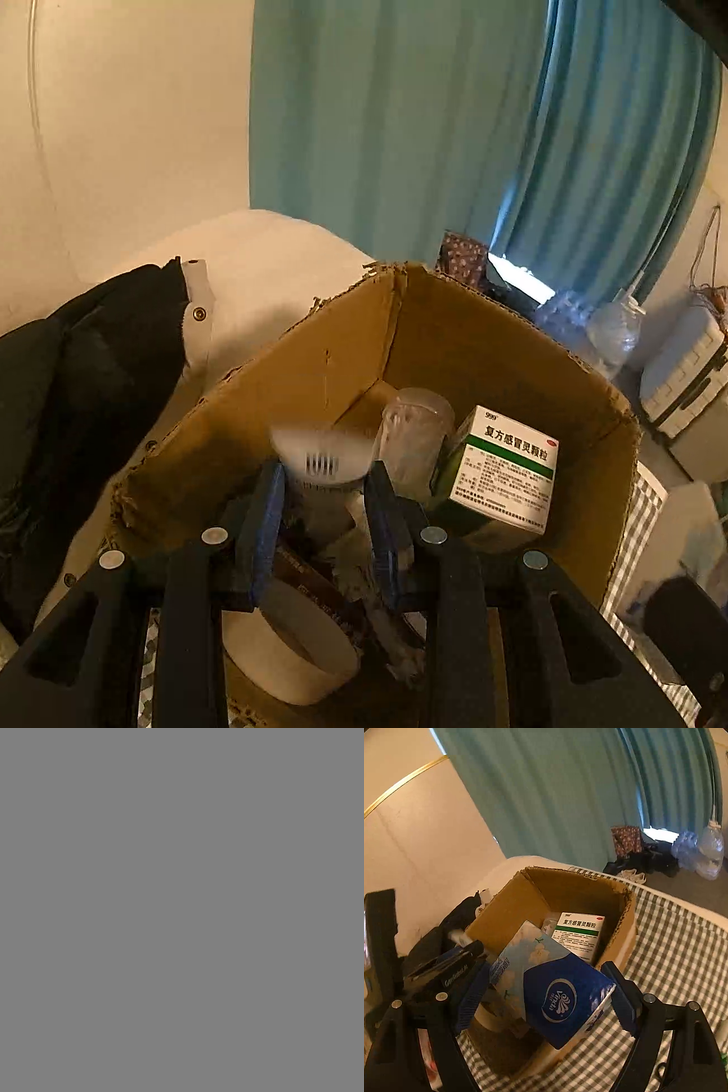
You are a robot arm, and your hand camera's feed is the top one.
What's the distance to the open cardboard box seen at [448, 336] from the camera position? About 27.0 cm
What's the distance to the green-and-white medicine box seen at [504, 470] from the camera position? About 20.8 cm
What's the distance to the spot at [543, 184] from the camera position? About 152.4 cm
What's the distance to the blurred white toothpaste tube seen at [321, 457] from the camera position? About 11.4 cm
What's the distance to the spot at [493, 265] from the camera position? About 171.8 cm
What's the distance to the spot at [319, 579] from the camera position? About 20.0 cm
